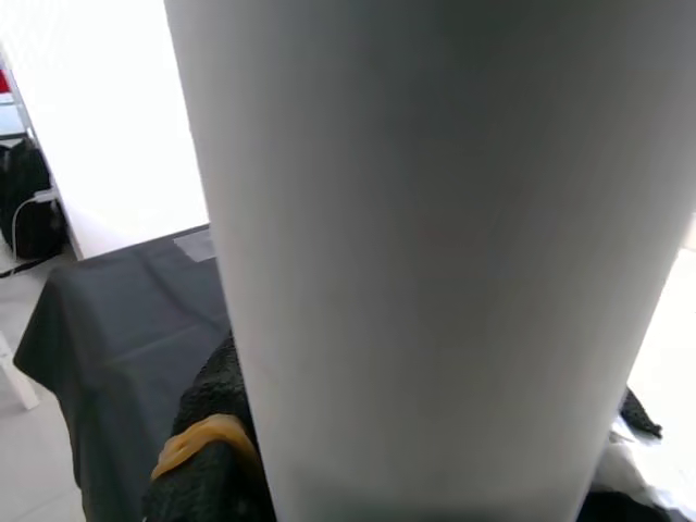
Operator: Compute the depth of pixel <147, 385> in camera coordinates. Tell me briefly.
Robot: The distance between the lens and pixel <147, 385> is 24.5 cm.
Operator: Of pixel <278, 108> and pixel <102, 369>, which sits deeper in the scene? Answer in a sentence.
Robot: Of pixel <278, 108> and pixel <102, 369>, the one with the larger depth is pixel <102, 369>.
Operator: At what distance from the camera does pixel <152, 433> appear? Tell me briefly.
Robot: Pixel <152, 433> appears at a camera distance of 21.8 cm.
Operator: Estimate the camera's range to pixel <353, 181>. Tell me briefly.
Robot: The depth at pixel <353, 181> is 4.2 cm.
